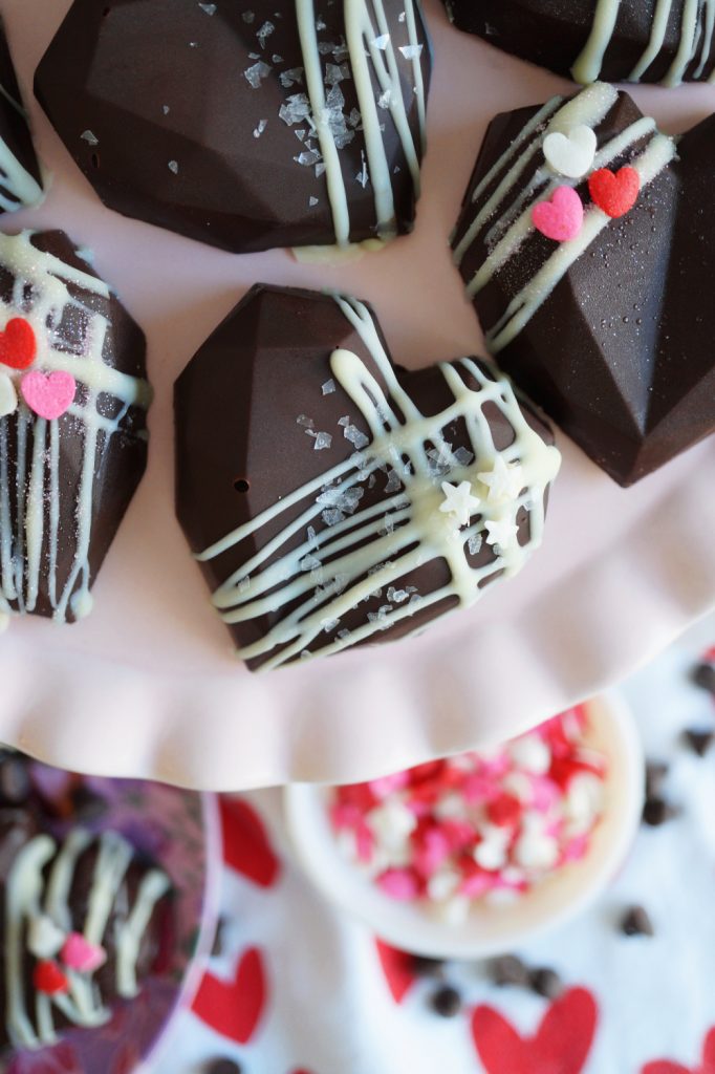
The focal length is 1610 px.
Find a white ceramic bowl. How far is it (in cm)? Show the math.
Pixel: (483, 915)
Edge pixels: (331, 902), (641, 812)
Span in the image = √((641 - 331)² + (902 - 812)²) = 323 px
Real span ≈ 7.1 cm
Distance = focal length × real span / span in the image = 1610 × 7.1 / 323 = 35.4 cm
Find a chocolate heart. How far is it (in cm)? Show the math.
Pixel: (347, 479)
Edge pixels: (176, 411), (531, 550)
Span in the image = √((531 - 176)² + (550 - 411)²) = 381 px
Real span ≈ 6.6 cm
Distance = focal length × real span / span in the image = 1610 × 6.6 / 381 = 27.9 cm
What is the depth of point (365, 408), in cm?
27.6
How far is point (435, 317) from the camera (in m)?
0.292
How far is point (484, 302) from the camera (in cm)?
28.5
